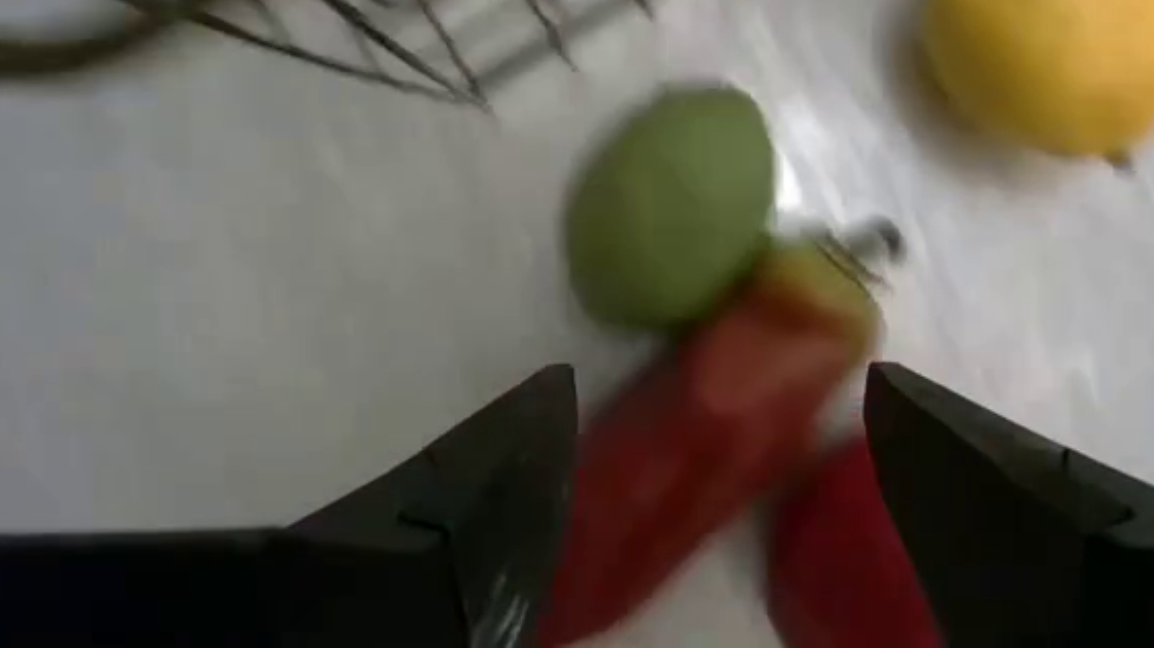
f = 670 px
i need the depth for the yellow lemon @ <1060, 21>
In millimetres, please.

139 millimetres from the camera.

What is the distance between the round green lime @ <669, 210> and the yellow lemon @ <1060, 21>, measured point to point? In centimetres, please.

Somewhere around 9.2 centimetres.

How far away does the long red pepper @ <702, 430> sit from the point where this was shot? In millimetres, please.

Around 146 millimetres.

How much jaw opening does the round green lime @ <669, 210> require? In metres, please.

It's about 0.061 metres across.

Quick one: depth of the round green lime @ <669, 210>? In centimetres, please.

Approximately 13.8 centimetres.

